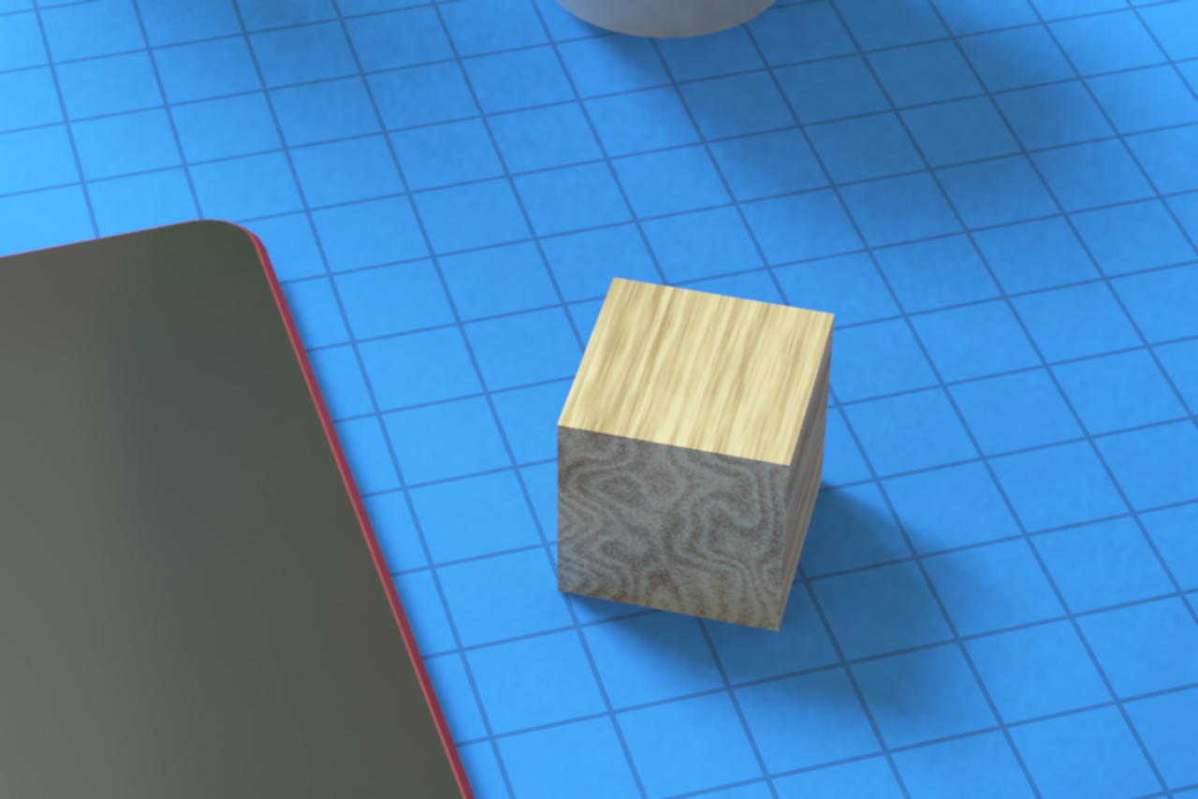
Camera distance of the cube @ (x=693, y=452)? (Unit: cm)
~46.0 centimeters
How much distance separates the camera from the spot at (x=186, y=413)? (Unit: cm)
~50.4 centimeters
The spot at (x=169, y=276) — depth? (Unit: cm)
~52.9 centimeters
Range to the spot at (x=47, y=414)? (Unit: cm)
~50.3 centimeters
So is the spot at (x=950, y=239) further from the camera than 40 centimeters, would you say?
yep
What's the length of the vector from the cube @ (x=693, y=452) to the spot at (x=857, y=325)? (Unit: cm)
~8.2 centimeters
